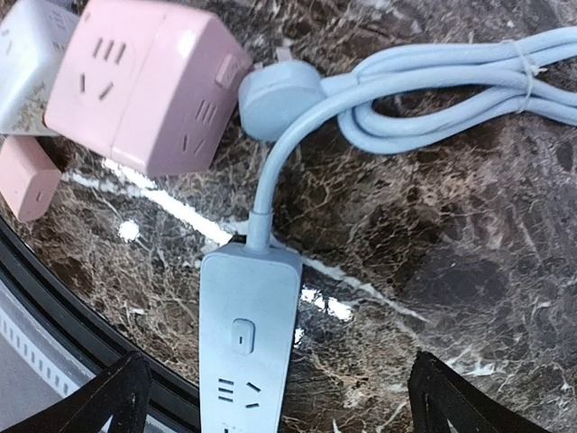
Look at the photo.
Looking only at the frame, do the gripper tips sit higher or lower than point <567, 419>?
Higher.
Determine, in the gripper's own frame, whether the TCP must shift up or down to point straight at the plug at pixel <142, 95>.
Up.
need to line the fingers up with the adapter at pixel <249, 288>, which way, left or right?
Left.
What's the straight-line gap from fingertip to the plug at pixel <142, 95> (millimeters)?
Around 102 mm.
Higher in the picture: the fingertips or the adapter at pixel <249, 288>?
The adapter at pixel <249, 288>.
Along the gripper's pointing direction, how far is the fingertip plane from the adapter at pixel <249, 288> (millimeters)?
Around 40 mm.
